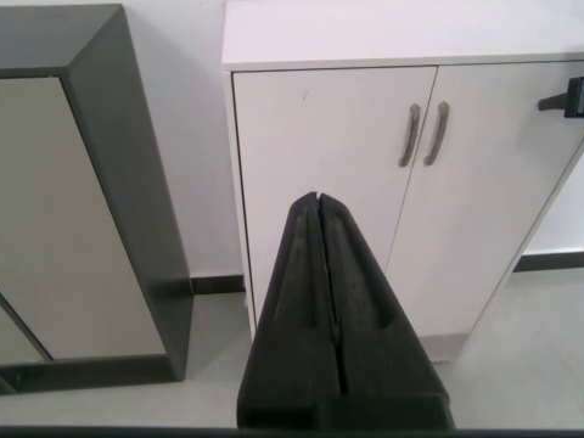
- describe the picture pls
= A black gripper points toward a closed white cupboard standing against a white wall, with part of a grey cabinet to the left.
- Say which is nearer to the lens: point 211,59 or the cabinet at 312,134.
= cabinet at 312,134
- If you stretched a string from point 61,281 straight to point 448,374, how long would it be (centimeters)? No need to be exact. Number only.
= 90
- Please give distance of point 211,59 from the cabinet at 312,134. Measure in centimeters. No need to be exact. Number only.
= 32
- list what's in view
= A white two-door cabinet, a grey cabinet with light panels, a black gripper, a dark object at the right edge, a wall with dark baseboard and a pale floor.
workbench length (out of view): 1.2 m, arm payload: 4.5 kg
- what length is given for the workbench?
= 1.2 m
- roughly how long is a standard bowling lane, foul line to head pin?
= About 18.3 m (60 ft)
